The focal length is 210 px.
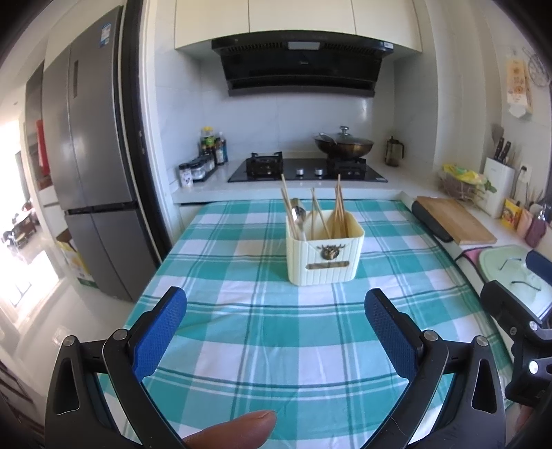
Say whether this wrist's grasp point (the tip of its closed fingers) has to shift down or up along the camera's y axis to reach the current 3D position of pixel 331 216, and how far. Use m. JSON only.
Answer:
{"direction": "up", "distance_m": 0.067}

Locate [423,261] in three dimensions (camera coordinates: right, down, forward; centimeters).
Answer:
(42.8, 9.5, 50.0)

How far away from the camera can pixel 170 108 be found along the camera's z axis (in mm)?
801

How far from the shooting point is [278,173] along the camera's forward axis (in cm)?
102.1

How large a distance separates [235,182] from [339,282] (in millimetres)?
673

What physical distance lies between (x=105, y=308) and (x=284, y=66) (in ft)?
6.828

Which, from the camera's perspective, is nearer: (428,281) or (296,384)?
(296,384)

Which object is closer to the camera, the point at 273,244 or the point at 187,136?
the point at 273,244

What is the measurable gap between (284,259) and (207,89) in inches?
48.38

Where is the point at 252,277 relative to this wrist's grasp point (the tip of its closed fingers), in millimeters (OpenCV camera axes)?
(-53, 83, 378)

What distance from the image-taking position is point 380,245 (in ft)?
1.929

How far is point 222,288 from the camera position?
0.478 m

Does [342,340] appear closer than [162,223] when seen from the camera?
Yes

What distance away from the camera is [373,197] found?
2.763 ft

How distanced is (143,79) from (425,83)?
1.310 metres

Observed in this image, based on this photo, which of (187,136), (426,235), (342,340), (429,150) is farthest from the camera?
(187,136)

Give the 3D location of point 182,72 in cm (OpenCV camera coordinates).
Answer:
(-48.5, -82.4, 82.6)

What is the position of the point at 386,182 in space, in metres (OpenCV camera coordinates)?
(0.532, -0.218, 0.898)

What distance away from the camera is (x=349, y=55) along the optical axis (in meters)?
0.818

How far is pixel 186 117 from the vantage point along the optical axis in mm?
973

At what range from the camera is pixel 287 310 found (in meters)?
0.418

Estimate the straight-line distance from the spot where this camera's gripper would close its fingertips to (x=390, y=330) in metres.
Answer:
0.075

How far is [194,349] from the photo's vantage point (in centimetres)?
33.5

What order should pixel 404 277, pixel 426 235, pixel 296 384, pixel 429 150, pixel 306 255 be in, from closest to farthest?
pixel 296 384
pixel 306 255
pixel 404 277
pixel 426 235
pixel 429 150

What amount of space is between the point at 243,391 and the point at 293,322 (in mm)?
171

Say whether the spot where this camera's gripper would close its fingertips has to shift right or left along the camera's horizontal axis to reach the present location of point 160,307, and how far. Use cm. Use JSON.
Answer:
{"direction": "left", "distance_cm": 5.4}

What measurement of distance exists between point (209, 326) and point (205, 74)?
1.423 metres
